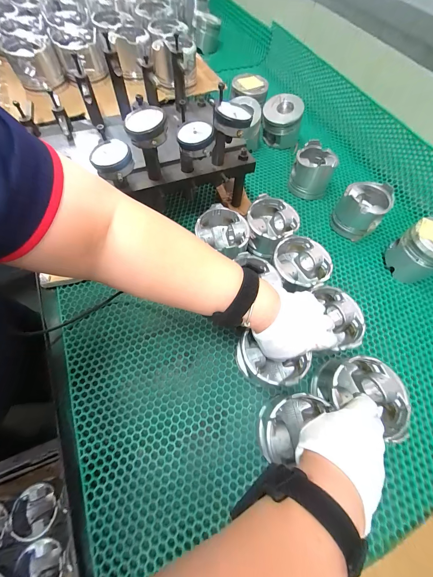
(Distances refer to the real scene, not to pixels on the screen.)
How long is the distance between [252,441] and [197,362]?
0.141 m

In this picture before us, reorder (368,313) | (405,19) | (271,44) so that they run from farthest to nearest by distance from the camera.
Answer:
(271,44), (405,19), (368,313)

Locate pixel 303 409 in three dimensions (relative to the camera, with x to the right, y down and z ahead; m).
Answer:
(0.125, 0.174, 0.338)

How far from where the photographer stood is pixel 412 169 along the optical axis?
23.17 inches

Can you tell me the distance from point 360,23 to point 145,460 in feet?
3.499

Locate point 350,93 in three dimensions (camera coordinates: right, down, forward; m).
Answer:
(0.381, -0.556, 0.668)

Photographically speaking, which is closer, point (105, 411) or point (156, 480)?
point (156, 480)

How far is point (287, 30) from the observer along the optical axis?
0.801 meters

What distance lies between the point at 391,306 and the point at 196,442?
1.432ft

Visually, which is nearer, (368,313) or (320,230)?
(368,313)

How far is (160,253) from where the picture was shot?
21.5cm

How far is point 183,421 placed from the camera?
354 millimetres

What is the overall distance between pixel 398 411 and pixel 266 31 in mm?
1199

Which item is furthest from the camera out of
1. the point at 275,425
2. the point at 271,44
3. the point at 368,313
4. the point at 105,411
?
the point at 271,44

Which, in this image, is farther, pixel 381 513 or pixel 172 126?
pixel 172 126

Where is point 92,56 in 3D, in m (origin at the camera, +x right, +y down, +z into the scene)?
(-0.295, -0.552, 0.558)

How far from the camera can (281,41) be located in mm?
811

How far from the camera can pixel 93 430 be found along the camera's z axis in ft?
1.128

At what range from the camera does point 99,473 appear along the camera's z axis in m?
0.323

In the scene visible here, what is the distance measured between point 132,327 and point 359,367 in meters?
0.374

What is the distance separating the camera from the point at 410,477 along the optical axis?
1.109 feet

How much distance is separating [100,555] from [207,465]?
15.6 cm

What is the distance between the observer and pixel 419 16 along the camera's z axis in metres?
0.489
